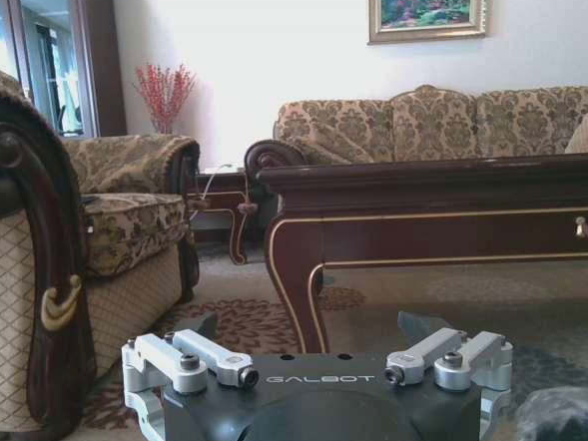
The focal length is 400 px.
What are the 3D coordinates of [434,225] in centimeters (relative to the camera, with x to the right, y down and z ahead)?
(27.6, 1.1, 77.7)

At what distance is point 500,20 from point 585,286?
6.574ft

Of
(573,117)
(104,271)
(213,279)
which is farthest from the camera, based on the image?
(573,117)

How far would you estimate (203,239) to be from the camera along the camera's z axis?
2.806m

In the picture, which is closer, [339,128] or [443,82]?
[339,128]

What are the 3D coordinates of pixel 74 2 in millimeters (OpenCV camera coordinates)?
(-1346, -1337, 2403)

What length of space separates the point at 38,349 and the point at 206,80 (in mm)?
2475

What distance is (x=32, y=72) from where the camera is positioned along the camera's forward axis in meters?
2.516

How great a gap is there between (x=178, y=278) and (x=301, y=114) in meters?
1.496

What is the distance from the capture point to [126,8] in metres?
2.796

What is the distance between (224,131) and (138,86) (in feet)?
2.319

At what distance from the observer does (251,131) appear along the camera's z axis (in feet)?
9.386

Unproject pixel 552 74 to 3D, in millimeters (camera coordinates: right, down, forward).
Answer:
(1762, -997, 2718)

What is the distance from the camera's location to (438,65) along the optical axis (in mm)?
2749

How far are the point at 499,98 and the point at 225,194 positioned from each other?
181.8cm

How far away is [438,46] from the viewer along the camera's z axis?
2735 millimetres

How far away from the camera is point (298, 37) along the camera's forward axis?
9.081 feet

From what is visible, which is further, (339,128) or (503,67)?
(503,67)

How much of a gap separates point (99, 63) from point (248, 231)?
1.486m

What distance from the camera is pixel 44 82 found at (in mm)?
2557

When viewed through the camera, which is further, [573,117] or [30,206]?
[573,117]

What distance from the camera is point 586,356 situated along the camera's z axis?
0.994m

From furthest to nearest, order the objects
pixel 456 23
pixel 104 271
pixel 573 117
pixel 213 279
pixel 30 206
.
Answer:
1. pixel 456 23
2. pixel 573 117
3. pixel 213 279
4. pixel 104 271
5. pixel 30 206
